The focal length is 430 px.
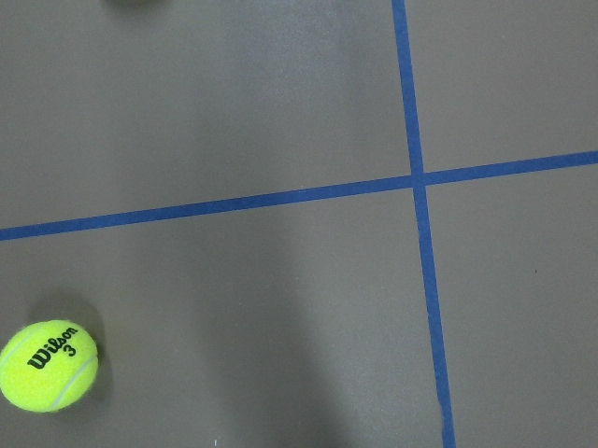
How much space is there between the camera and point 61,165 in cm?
36.5

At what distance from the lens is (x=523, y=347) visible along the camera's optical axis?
1.141 feet

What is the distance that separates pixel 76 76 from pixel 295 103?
7.34 inches

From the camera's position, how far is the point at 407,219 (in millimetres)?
350

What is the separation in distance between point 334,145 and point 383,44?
89mm

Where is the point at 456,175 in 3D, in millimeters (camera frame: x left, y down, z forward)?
(-126, -38, 346)

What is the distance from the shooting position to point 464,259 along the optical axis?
1.141ft

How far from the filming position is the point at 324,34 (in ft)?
1.14

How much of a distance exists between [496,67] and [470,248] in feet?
0.48

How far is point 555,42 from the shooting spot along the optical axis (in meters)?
0.34

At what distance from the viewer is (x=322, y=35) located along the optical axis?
1.140ft

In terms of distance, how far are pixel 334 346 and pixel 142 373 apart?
16.6 centimetres

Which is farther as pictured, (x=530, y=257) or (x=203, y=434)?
(x=203, y=434)

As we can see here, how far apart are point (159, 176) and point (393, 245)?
0.664 feet

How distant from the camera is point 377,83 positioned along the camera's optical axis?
346 millimetres

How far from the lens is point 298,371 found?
360mm

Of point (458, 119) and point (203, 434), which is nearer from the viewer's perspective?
point (458, 119)

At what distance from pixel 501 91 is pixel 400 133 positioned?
0.279ft

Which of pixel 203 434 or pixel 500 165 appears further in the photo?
pixel 203 434

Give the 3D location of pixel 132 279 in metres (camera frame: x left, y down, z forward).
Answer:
(0.142, 0.048, 0.366)

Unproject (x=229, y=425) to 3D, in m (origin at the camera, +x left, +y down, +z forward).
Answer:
(0.059, 0.172, 0.366)
